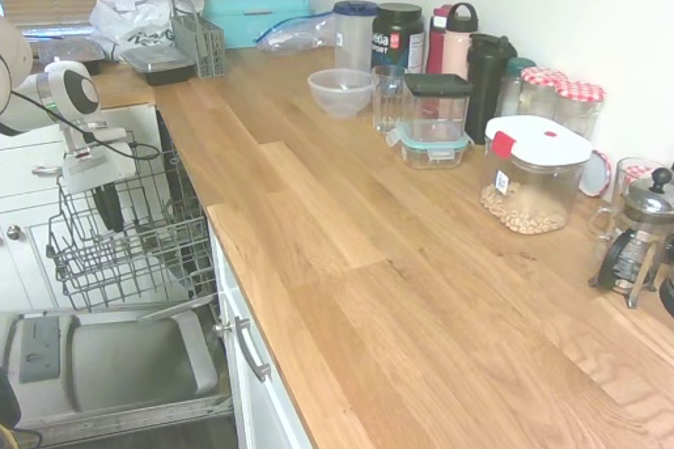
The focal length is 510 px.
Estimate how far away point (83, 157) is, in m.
1.018
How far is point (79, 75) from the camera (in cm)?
94.6
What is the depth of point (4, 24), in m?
0.685
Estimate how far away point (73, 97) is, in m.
0.923
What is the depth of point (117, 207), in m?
1.054
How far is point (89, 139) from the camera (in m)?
0.987
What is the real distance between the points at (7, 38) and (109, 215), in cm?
44.4
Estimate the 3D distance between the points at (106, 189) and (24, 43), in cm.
37.3
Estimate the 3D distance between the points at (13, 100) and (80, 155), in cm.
15.8
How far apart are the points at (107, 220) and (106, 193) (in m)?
0.060
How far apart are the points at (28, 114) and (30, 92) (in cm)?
4.0
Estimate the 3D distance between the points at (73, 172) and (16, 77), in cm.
37.9
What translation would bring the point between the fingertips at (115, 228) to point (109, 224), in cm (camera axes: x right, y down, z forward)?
-1.0, -0.9, -0.7
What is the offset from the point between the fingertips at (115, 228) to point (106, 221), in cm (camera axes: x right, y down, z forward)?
-1.5, -1.4, -0.8
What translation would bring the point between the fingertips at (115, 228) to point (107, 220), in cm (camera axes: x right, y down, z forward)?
-1.2, -1.7, -0.8
